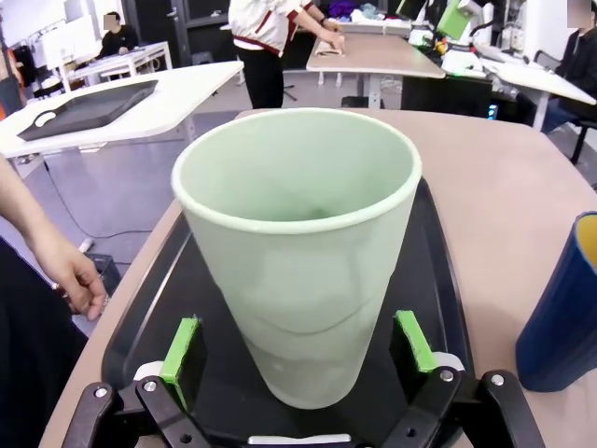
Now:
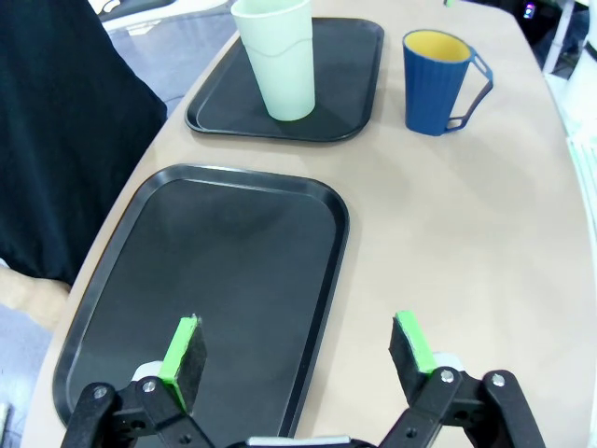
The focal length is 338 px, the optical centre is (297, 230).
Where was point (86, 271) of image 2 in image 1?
out of view
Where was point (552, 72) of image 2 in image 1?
hidden
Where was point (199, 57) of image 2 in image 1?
[149, 185]
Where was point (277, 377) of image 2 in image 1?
out of view
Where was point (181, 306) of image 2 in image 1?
out of view
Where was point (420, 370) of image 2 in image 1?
on the gripper
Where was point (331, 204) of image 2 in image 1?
out of view
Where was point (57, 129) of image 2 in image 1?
out of view
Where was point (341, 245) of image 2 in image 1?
out of view
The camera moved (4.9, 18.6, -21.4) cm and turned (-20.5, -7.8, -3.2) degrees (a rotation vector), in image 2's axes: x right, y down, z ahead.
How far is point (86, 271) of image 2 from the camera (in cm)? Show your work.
Same point in image 1: out of view, so can't triangulate
Depth ≈ 35.9 cm
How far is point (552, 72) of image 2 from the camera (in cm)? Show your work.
Same point in image 1: hidden, so can't triangulate
Depth ≈ 144.0 cm
